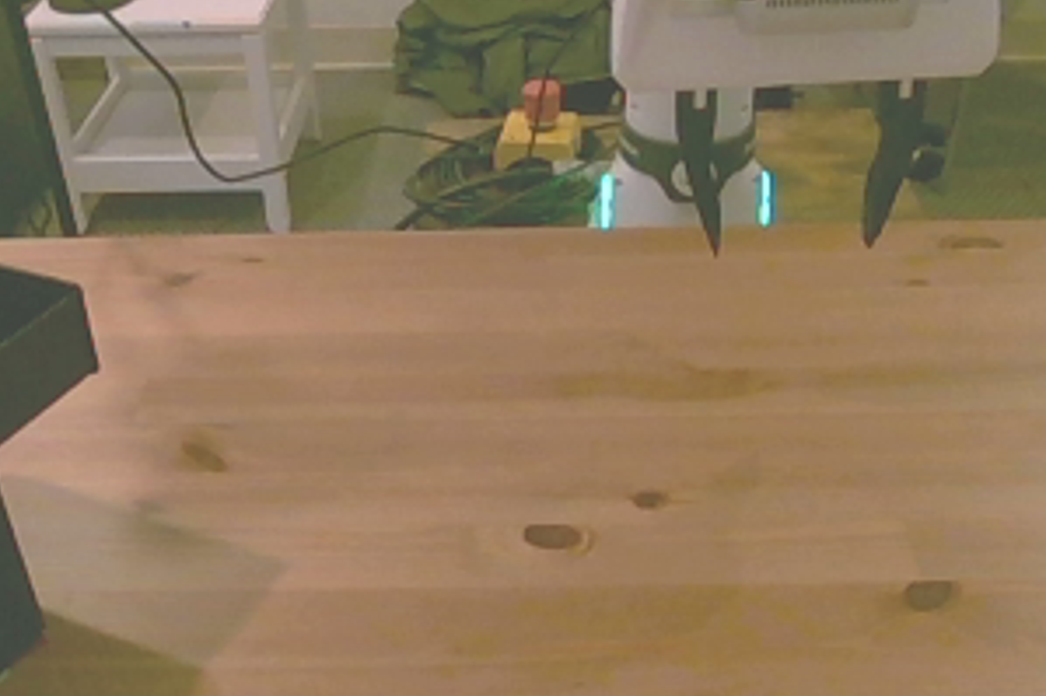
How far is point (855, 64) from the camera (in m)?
0.70
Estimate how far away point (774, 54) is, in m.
0.70
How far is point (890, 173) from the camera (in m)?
0.73
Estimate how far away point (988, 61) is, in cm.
69.6
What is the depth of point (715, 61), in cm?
69.9
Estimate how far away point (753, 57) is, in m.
0.70
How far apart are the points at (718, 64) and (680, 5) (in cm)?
3.7
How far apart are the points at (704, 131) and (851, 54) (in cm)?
8.4
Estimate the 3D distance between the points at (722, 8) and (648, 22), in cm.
3.8
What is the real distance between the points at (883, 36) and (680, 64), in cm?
10.3
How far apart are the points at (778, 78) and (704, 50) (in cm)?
4.2
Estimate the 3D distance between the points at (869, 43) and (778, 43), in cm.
4.6
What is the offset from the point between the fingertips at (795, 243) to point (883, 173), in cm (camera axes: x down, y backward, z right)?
-3.6, 3.2, 4.0
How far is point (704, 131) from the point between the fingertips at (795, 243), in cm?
9.1
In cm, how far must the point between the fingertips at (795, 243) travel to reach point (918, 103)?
10.1
